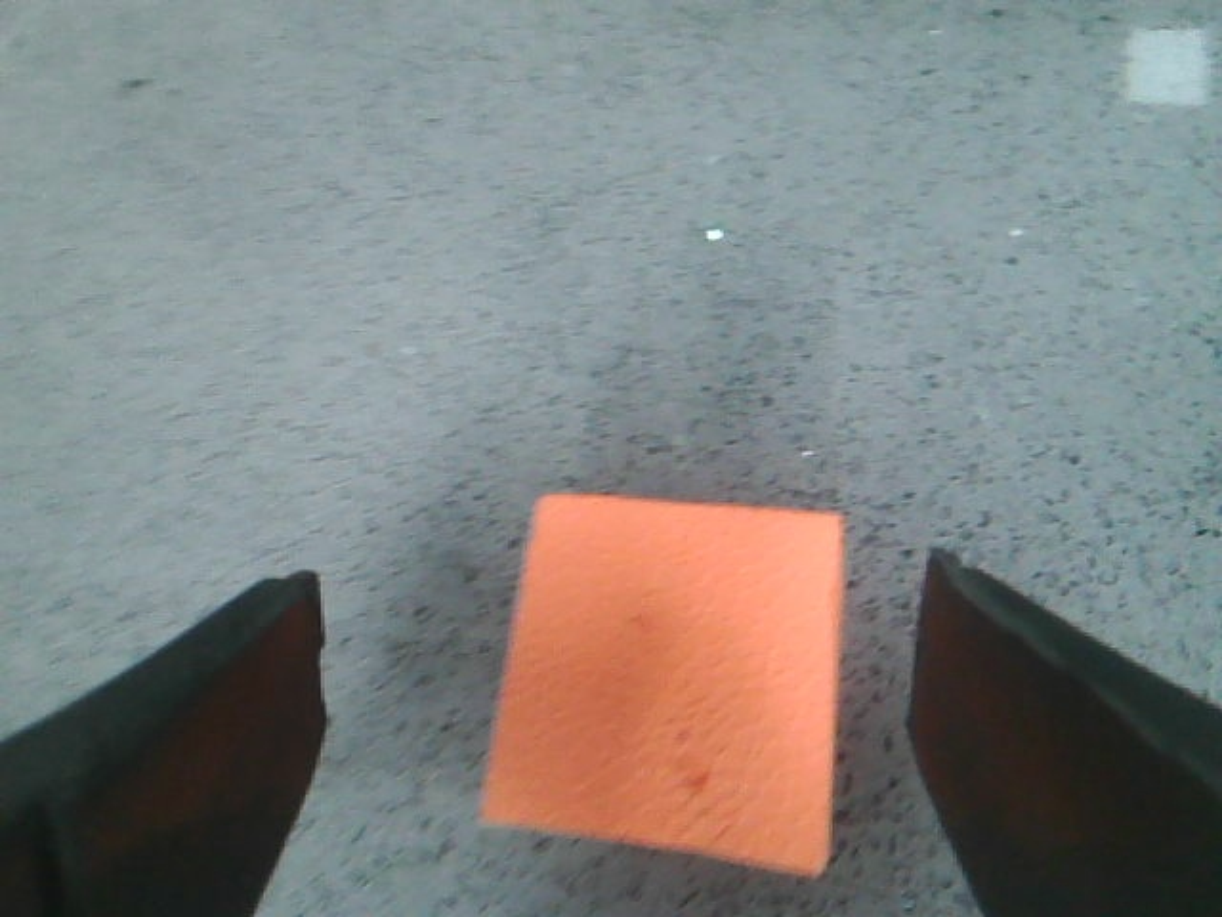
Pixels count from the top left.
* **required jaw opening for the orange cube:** 0.059 m.
